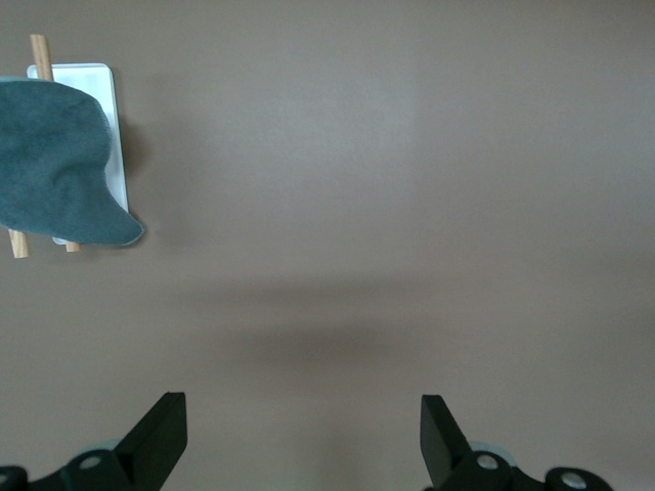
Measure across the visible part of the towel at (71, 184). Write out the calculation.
True size ≈ 17.1 cm
Opposite edges: (71, 88), (71, 240)
Size in pixels = 240 − 88 = 152 px
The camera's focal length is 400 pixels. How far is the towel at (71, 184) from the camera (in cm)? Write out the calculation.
Distance from the camera = focal length × true size ÷ size in pixels = 400 × 17.1 ÷ 152 = 45.0 cm
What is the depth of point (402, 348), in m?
0.608
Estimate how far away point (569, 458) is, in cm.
65.0
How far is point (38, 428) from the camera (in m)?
0.610
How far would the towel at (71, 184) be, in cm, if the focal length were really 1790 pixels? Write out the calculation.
Distance from the camera = focal length × true size ÷ size in pixels = 1790 × 17.1 ÷ 152 = 201.4 cm
